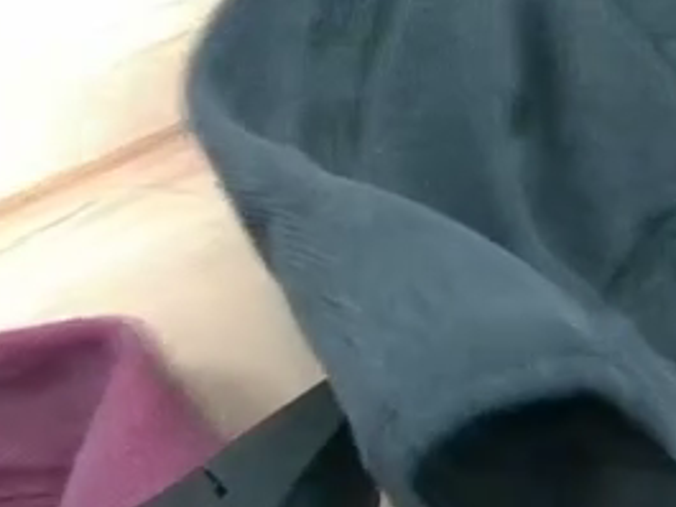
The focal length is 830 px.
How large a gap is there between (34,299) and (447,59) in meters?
0.079

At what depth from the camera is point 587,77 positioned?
0.146 m

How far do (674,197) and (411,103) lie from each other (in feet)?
0.182

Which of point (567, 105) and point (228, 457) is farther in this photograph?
point (567, 105)

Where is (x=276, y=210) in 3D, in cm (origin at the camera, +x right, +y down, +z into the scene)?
(-0.7, -0.5, 10.0)

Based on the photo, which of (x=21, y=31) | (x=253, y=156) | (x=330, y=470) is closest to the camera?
(x=330, y=470)

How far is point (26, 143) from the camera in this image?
0.144m

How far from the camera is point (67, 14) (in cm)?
14.3

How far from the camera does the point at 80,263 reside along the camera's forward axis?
0.148 metres

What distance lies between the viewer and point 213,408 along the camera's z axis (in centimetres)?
15.5

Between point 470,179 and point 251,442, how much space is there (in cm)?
7.1

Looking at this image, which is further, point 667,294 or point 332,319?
point 667,294

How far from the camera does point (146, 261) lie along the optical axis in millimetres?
150

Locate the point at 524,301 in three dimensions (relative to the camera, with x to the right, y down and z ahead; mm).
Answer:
(21, 6, 92)

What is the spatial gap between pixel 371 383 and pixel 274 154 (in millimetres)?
37

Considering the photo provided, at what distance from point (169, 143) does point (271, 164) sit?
0.154ft

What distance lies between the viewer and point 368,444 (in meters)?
0.079

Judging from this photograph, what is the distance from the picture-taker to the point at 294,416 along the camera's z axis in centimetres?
8.9

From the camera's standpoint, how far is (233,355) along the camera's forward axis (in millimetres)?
154

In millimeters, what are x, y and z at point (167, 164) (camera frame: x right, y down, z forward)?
(-28, -15, 148)

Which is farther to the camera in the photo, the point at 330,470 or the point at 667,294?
the point at 667,294

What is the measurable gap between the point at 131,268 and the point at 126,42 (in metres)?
0.038

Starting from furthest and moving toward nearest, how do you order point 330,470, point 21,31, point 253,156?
1. point 21,31
2. point 253,156
3. point 330,470
